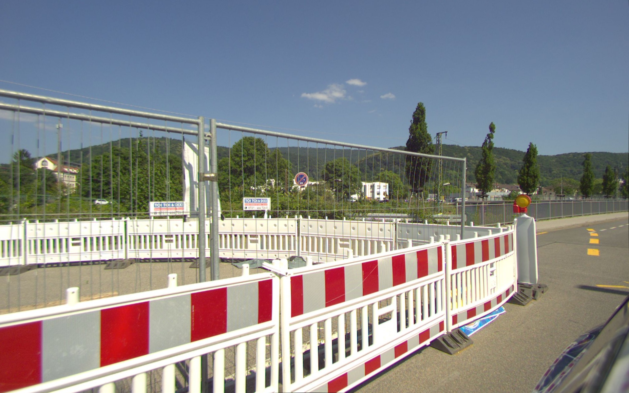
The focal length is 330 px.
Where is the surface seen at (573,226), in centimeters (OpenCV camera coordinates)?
(1404, 175, 1736)

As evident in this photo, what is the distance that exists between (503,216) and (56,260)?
19035mm

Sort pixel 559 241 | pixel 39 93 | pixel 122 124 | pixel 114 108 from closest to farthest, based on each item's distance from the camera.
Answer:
1. pixel 39 93
2. pixel 114 108
3. pixel 122 124
4. pixel 559 241

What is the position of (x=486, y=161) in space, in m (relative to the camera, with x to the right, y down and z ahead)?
(11.37, -1.93, 20.99)

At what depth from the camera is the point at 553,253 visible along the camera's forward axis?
8756mm

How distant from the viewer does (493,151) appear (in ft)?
68.5

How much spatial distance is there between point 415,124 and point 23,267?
50.8ft

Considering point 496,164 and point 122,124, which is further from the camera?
point 496,164

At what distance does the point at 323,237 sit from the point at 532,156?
80.1 feet

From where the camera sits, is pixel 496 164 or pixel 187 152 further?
pixel 496 164

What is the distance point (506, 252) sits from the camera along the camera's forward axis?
9.33m

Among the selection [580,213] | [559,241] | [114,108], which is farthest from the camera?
[580,213]

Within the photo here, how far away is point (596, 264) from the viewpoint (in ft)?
23.8

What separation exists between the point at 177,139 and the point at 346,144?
148 cm

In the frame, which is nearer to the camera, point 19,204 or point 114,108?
point 114,108

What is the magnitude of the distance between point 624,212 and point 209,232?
38.8m

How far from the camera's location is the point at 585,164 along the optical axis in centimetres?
3291

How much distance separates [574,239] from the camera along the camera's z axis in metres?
11.7

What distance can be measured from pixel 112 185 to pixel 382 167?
14.1m

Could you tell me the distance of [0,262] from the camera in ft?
24.5

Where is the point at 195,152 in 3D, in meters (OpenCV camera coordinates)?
(-0.88, -0.30, 2.48)

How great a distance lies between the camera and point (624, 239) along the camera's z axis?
36.7 ft

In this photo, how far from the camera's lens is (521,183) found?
80.9 ft
